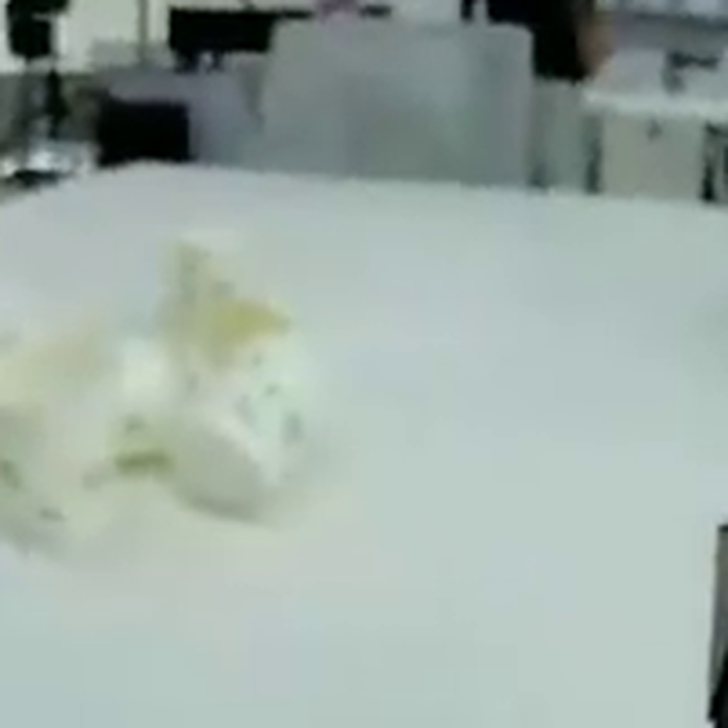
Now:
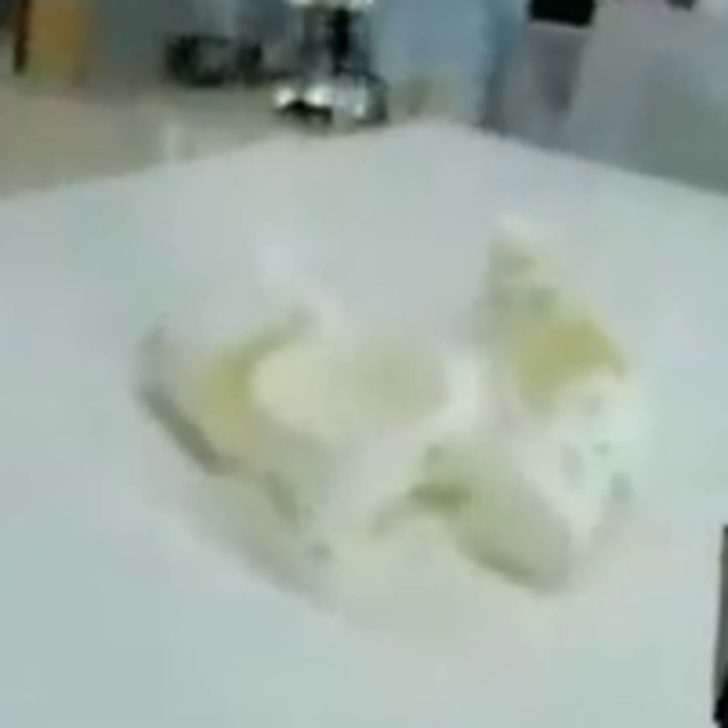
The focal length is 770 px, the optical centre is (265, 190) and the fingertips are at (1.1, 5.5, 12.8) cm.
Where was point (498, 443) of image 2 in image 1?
[188, 407]
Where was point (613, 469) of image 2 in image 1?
[285, 408]
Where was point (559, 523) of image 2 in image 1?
[247, 462]
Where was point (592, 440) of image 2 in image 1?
[260, 386]
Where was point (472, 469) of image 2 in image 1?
[169, 432]
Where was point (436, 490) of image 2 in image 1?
[146, 456]
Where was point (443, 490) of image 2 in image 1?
[151, 455]
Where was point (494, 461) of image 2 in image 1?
[186, 422]
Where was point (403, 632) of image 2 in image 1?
[133, 568]
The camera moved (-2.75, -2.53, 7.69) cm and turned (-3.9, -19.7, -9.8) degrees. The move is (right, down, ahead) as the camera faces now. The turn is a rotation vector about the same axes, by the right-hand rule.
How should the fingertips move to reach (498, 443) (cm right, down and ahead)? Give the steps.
Same point in image 1: (188, 407)
Lens distortion: too large to triangulate
Depth ≈ 30.5 cm
Right of the camera ≈ 9.9 cm
Down from the camera ≈ 10.8 cm
From the fingertips = (right, down, depth) − fingertips = (9.9, 10.8, 30.5) − (1.1, 5.5, 12.8) = (8.8, 5.3, 17.7) cm
If I closed now, would that point be between the fingertips? no
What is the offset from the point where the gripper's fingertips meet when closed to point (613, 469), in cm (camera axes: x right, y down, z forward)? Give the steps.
Same point in image 1: (285, 408)
Lens distortion: too large to triangulate
Depth ≈ 27.9 cm
Right of the camera ≈ 14.4 cm
Down from the camera ≈ 11.5 cm
From the fingertips = (right, down, depth) − fingertips = (14.4, 11.5, 27.9) − (1.1, 5.5, 12.8) = (13.3, 6.0, 15.1) cm
If I closed now, would that point be between the fingertips? no
